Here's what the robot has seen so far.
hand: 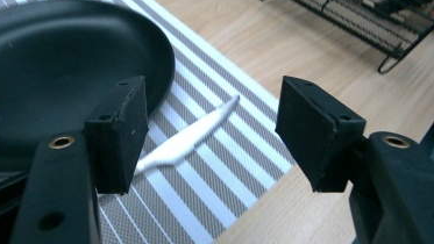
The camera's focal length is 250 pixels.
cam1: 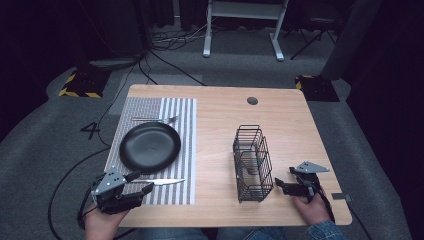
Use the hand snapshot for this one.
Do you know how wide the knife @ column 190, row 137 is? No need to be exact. 2 cm
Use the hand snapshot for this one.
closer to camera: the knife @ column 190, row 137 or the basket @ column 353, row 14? The knife
